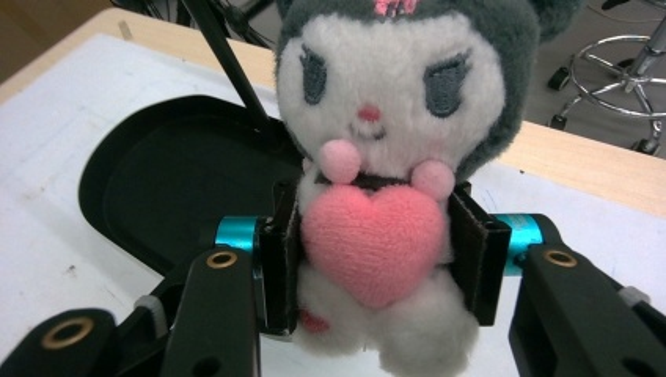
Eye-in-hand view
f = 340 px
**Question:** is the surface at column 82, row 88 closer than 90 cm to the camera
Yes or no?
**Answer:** Yes.

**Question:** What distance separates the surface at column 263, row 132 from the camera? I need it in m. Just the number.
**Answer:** 0.307

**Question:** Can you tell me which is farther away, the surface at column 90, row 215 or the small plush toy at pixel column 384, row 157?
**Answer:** surface at column 90, row 215

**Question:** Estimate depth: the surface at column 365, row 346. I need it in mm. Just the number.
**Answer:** 85

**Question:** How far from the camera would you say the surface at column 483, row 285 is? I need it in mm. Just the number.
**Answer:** 78

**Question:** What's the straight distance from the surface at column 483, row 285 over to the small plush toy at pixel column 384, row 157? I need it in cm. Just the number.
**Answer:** 3.7

